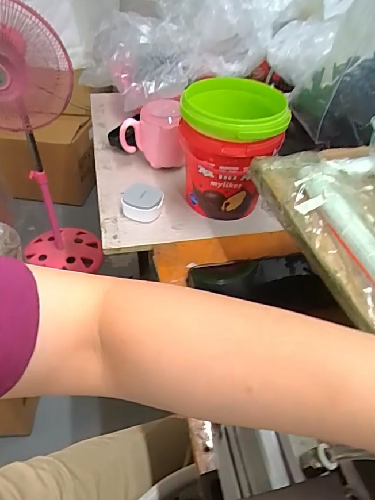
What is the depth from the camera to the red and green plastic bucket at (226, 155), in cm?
51.4
